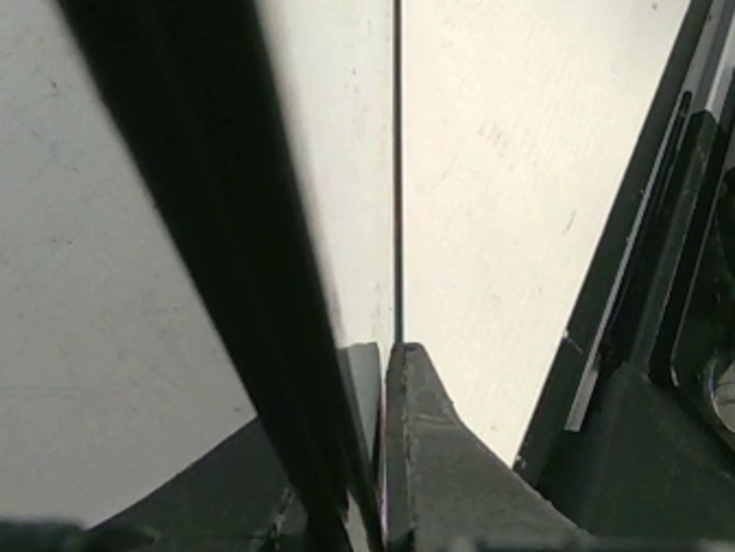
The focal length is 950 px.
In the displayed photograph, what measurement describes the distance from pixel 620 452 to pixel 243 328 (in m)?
0.284

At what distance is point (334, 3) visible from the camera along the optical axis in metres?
0.253

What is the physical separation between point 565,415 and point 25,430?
183 mm

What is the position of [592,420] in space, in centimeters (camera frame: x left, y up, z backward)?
(-7.7, -4.9, -32.0)

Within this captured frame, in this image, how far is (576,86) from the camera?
0.348 m

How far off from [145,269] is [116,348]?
2.0 centimetres

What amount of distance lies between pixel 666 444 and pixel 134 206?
0.213 meters

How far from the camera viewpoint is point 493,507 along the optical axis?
0.266 feet

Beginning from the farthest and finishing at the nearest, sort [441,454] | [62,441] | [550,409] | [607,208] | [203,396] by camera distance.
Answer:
1. [607,208]
2. [550,409]
3. [203,396]
4. [62,441]
5. [441,454]

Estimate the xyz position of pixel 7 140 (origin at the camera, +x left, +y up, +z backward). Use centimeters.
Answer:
(7.6, 2.9, -20.1)

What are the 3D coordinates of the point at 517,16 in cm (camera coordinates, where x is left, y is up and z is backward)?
(-5.4, 9.3, -33.3)

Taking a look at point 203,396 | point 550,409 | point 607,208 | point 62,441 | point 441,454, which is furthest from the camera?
point 607,208

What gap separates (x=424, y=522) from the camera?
0.078 meters

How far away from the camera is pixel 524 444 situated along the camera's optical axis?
0.294 meters

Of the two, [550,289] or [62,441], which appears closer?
[62,441]

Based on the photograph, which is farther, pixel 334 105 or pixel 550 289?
pixel 550 289

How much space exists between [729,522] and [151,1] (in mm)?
356

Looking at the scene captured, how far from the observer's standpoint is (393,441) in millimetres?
100

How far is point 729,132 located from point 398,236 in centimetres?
21.1

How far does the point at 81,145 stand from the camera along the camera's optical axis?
212 millimetres

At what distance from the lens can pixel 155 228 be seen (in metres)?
0.220

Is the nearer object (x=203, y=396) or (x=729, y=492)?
(x=203, y=396)

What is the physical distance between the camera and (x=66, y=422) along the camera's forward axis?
0.646ft
